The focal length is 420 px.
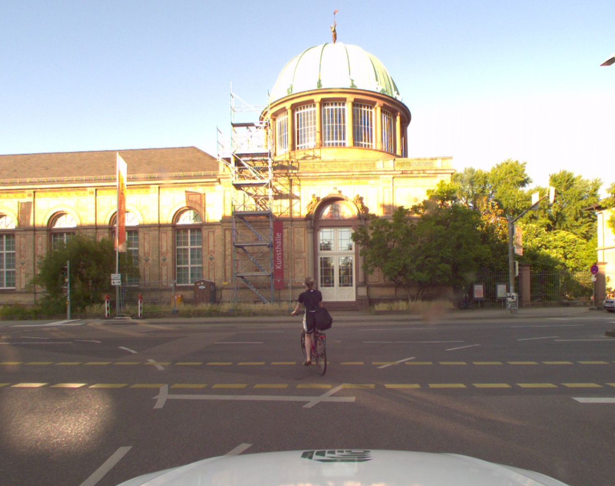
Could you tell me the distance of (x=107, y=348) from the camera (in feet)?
38.6

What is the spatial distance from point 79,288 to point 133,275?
366 centimetres

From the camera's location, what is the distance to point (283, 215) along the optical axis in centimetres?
3034

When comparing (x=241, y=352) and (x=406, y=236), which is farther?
(x=406, y=236)

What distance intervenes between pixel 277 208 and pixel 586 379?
83.1 ft

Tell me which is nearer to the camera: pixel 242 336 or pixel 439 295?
pixel 242 336

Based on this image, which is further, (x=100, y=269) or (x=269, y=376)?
(x=100, y=269)

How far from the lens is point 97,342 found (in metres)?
13.4

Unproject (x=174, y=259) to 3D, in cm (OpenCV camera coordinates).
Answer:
(-979, 127, 3196)

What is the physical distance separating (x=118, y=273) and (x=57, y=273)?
5053 millimetres

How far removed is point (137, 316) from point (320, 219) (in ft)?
44.3

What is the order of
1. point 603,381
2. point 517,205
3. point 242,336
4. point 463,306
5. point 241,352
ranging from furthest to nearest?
point 517,205, point 463,306, point 242,336, point 241,352, point 603,381

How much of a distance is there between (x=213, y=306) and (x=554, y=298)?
83.7ft

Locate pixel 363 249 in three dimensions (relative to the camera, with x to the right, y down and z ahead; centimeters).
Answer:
(358, 47, 2651)

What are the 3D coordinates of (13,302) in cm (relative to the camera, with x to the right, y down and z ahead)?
(-2219, 456, 3287)

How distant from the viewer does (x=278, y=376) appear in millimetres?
7461

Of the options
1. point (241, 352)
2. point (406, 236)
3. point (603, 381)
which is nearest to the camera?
point (603, 381)

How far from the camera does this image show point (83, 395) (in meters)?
6.41

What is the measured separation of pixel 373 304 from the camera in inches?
1134

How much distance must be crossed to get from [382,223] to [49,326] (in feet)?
63.0

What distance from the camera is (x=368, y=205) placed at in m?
30.0

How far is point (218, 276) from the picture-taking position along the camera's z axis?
102 feet

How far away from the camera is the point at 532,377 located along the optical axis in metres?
6.70
